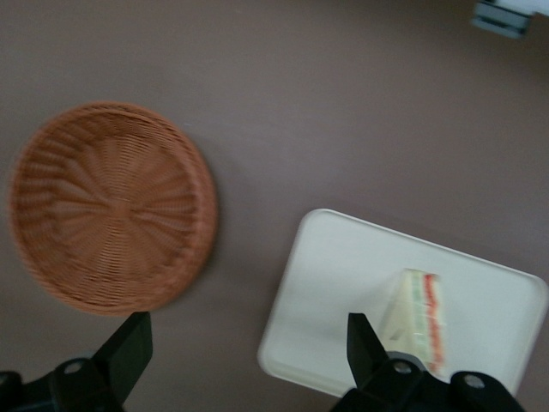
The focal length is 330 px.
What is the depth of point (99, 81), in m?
0.502
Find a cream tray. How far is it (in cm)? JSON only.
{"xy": [343, 275], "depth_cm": 50.1}
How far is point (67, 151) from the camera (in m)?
0.485
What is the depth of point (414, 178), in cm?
49.4
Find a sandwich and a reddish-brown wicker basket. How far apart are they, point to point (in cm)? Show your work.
Sandwich: at (418, 319), depth ~ 45.8 cm
Reddish-brown wicker basket: at (110, 206), depth ~ 49.8 cm
Offset across the image ~ 47.3 cm
Depth offset = 49.8 - 45.8 = 4.0 cm
Distance = sqrt(offset across the image**2 + depth offset**2) = sqrt(47.3**2 + 4.0**2) = 47.5 cm
